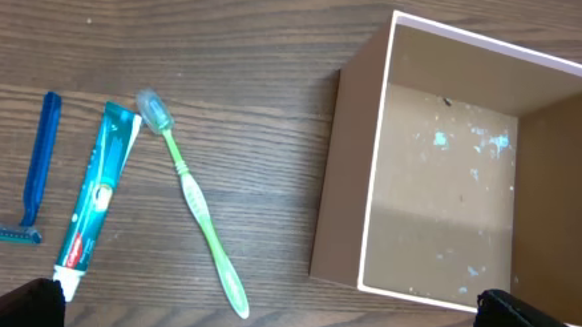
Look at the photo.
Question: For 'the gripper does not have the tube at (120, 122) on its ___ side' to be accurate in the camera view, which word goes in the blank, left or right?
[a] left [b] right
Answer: [b] right

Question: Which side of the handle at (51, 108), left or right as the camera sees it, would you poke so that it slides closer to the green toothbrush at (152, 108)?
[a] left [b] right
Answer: [a] left

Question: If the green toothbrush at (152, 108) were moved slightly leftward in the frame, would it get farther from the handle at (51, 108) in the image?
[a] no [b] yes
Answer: [a] no

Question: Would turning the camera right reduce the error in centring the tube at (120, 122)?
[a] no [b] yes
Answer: [a] no

